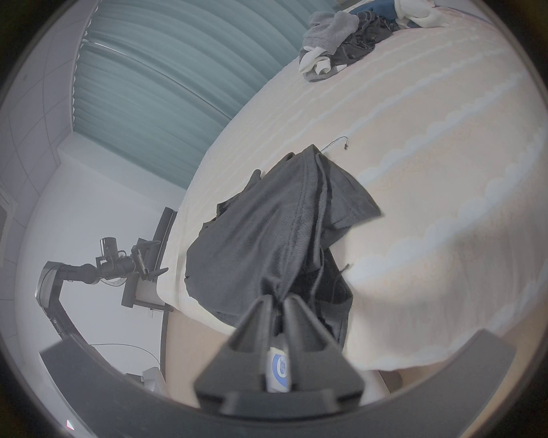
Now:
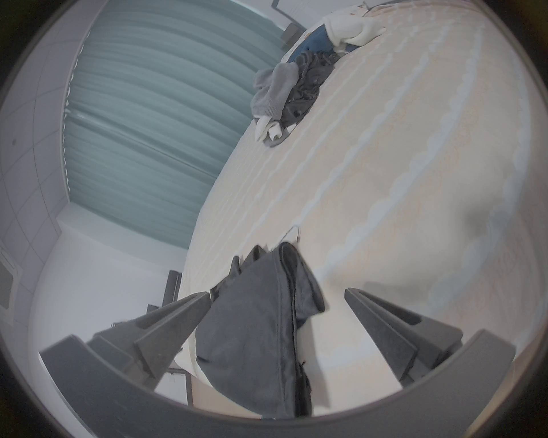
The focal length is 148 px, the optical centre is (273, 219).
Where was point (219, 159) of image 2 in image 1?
[239, 101]
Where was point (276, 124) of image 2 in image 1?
[327, 59]
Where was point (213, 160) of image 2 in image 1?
[232, 102]
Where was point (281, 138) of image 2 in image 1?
[328, 74]
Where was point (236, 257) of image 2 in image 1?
[258, 171]
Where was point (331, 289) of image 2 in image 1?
[388, 186]
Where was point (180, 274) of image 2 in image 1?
[175, 212]
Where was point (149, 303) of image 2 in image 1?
[140, 237]
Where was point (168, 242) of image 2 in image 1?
[168, 180]
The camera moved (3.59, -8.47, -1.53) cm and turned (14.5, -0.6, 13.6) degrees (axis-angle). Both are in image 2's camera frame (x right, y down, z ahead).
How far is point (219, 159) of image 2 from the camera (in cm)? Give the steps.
In image 1: (239, 101)
Lens distortion: too large to triangulate
Depth ≈ 157.2 cm
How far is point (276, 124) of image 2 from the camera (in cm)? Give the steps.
In image 1: (327, 59)
Lens distortion: too large to triangulate
Depth ≈ 31.1 cm
